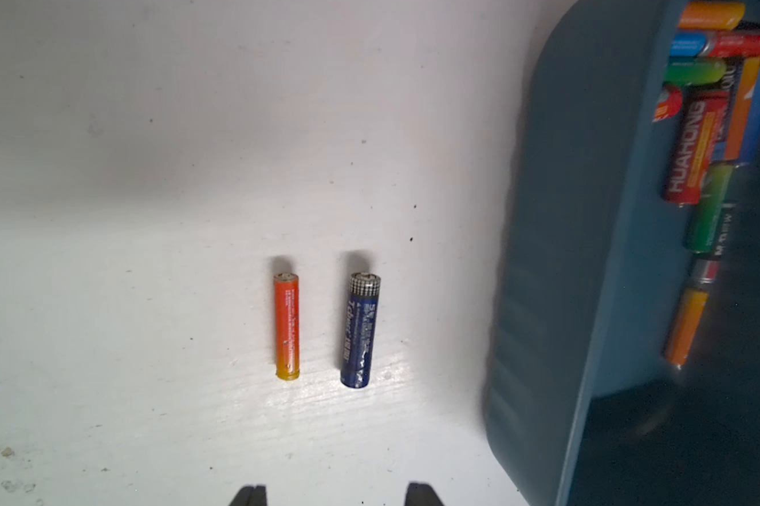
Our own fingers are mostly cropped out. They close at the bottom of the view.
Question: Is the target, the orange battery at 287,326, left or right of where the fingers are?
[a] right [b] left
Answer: [b] left

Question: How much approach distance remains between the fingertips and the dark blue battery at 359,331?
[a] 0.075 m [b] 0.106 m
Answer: [a] 0.075 m

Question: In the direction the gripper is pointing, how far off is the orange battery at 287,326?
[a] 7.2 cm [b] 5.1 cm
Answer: [a] 7.2 cm

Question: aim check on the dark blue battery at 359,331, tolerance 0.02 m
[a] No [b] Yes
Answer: [b] Yes

